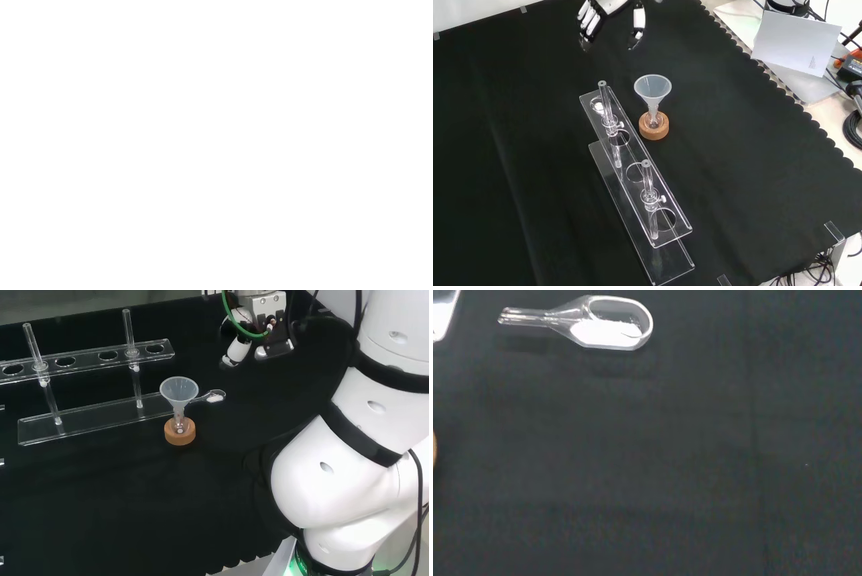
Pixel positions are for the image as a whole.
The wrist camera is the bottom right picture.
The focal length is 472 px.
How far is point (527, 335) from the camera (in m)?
0.33
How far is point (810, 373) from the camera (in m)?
0.32
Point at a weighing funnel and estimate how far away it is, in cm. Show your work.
Position in the image: (597, 327)
Endpoints: (501, 313), (652, 327)
Span in the image = sqrt((652 - 501)**2 + (327 - 313)**2) = 152 px
Physical span ~ 11.0 cm
Distance = focal length * physical span / span in the image = 472 * 11.0 / 152 = 34.2 cm
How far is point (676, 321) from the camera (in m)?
0.34
